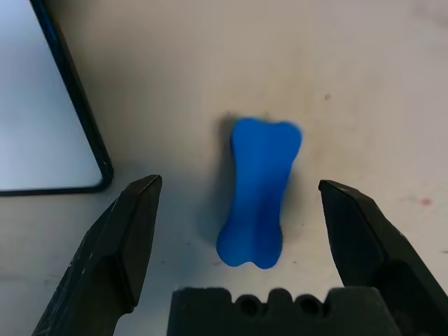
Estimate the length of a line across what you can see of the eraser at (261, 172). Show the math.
Physical size ~ 6.7 cm
Edges: (249, 262), (268, 122)
Size in pixels = sqrt((268 - 249)**2 + (262 - 122)**2) = 141 px
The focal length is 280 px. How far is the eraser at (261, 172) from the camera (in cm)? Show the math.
Distance = focal length * physical size / size in pixels = 280 * 6.7 / 141 = 13.3 cm
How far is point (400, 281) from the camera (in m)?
0.074
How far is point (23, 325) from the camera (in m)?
0.147
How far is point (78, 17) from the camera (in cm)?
13.8
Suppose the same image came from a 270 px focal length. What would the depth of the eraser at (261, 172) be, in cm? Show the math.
Distance = focal length * physical size / size in pixels = 270 * 6.7 / 141 = 12.8 cm
